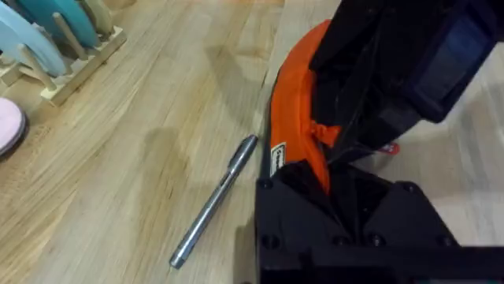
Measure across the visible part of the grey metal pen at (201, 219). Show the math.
Real span ~ 13.9 cm
Opposite edges: (173, 266), (254, 136)
Span in the image = sqrt((254 - 173)**2 + (266 - 136)**2) = 153 px
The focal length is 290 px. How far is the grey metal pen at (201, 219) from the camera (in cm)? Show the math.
Distance from the camera = focal length * real span / span in the image = 290 * 13.9 / 153 = 26.3 cm
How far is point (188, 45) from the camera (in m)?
0.374
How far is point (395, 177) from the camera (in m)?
0.290
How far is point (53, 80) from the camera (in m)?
0.306
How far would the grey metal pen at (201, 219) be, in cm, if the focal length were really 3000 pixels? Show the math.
Distance from the camera = focal length * real span / span in the image = 3000 * 13.9 / 153 = 272.5 cm
